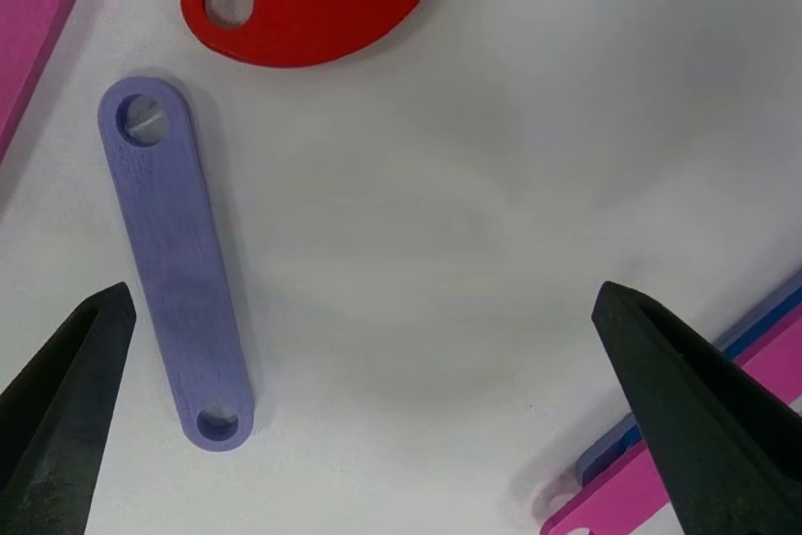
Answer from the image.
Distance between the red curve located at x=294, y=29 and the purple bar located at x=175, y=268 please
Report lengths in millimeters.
Around 55mm.

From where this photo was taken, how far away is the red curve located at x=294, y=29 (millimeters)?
Around 116mm.

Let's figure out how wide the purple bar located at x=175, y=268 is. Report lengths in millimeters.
Around 19mm.

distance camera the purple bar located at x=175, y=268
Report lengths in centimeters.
Around 13.1cm.

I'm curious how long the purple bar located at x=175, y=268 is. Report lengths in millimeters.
Around 87mm.

